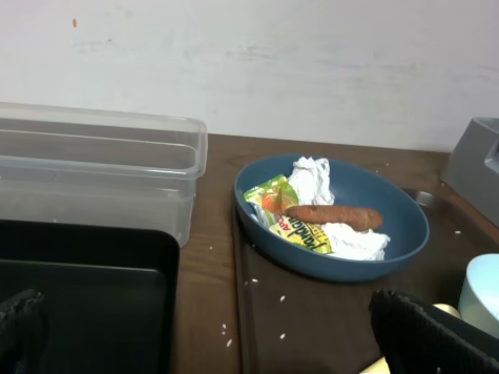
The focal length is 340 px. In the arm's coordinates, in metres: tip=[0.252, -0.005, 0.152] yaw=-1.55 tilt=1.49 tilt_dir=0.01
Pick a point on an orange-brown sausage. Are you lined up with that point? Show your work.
Orange-brown sausage: at (362, 220)
Where the gripper would land if lowered vertically: below the picture
Offset right in the picture ≈ 0.187 m
Offset up in the picture ≈ 0.236 m
Picture right, in the arm's axes = (cos(yaw), sin(yaw)) = (cos(-1.55), sin(-1.55)) = (0.021, -1.000)
Picture up, in the arm's axes = (-sin(yaw), cos(yaw)) = (1.000, 0.021)
Move = offset right × picture right + offset up × picture up = 0.187 × (0.021, -1.000) + 0.236 × (1.000, 0.021) = (0.240, -0.182) m
Target = tip + move = (0.252, -0.005) + (0.240, -0.182) = (0.492, -0.187) m
Length of the move = √(0.240² + (-0.182)²) = 0.301 m
Lined up (within 0.02 m)? 0.301 ≥ 0.02, so no
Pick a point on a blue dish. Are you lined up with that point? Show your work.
Blue dish: at (359, 189)
Where the gripper would land if lowered vertically: below the picture
Offset right in the picture ≈ 0.205 m
Offset up in the picture ≈ 0.296 m
Picture right, in the arm's axes = (cos(yaw), sin(yaw)) = (cos(-1.55), sin(-1.55)) = (0.021, -1.000)
Picture up, in the arm's axes = (-sin(yaw), cos(yaw)) = (1.000, 0.021)
Move = offset right × picture right + offset up × picture up = 0.205 × (0.021, -1.000) + 0.296 × (1.000, 0.021) = (0.300, -0.199) m
Target = tip + move = (0.252, -0.005) + (0.300, -0.199) = (0.552, -0.204) m
Length of the move = √(0.300² + (-0.199)²) = 0.360 m
Lined up (within 0.02 m)? 0.360 ≥ 0.02, so no
